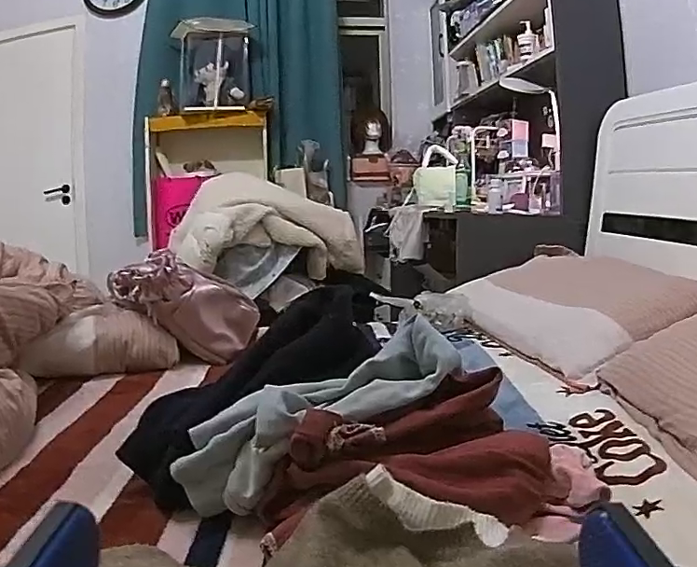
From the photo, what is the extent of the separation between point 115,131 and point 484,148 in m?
2.000

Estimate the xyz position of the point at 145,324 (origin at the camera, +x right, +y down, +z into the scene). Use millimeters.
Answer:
(-391, 73, 1056)

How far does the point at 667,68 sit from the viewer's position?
1.380 metres

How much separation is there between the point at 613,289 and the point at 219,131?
7.502 feet

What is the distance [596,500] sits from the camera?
450 millimetres

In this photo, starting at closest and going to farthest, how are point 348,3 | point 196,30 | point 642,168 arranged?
1. point 642,168
2. point 196,30
3. point 348,3

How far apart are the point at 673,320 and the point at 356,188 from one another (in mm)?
2356

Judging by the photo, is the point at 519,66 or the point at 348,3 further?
the point at 348,3

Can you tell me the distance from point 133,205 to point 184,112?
24.35 inches

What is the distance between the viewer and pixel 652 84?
146.6 centimetres

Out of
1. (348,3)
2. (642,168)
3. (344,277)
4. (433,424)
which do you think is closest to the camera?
(433,424)

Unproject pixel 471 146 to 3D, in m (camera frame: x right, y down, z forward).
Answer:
(0.524, -0.593, 2.382)

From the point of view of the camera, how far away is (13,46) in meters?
2.818

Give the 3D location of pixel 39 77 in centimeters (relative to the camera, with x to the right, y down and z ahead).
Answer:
(-179.4, -125.5, 287.0)

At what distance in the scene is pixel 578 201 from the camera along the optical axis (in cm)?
163.3

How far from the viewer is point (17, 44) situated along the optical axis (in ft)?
9.251

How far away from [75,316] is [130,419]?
324 millimetres

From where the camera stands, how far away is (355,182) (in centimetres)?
316.0

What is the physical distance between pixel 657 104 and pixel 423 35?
2.090 m

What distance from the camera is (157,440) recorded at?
56.2cm

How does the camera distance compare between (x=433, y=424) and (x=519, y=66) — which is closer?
(x=433, y=424)

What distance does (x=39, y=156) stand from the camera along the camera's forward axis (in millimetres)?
2930

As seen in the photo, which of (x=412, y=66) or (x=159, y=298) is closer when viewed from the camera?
(x=159, y=298)
